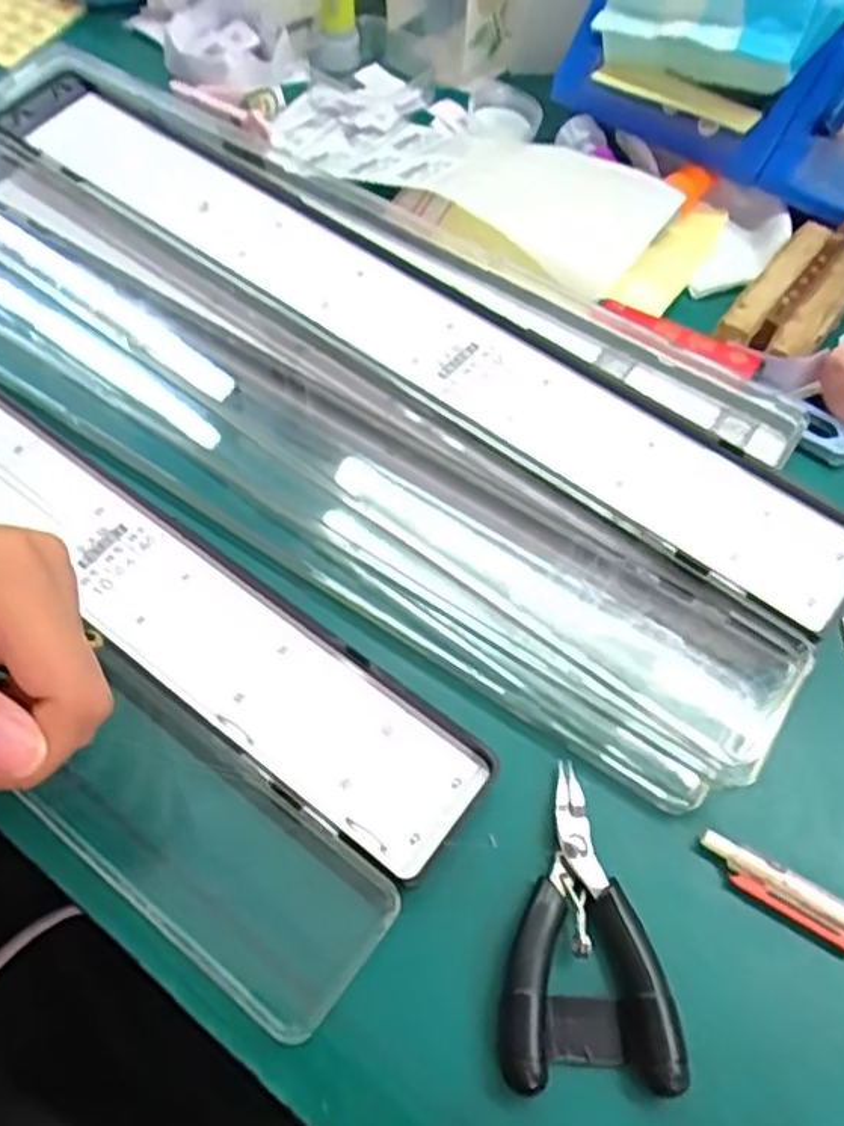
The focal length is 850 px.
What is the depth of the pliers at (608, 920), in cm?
27.2
